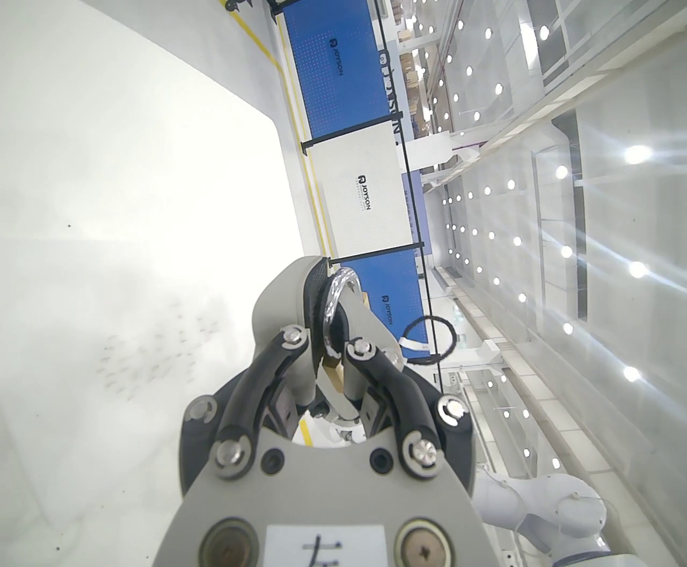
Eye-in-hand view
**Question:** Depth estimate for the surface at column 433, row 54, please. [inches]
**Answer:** Approximately 220.4 inches.

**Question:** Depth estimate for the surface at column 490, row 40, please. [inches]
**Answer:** Approximately 160.6 inches.

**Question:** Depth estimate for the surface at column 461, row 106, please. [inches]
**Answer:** Approximately 217.1 inches.

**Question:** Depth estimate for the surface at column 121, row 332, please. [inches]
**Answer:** Approximately 8.6 inches.

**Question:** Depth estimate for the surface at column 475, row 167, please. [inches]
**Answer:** Approximately 224.0 inches.

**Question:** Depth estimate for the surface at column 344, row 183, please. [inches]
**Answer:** Approximately 118.6 inches.

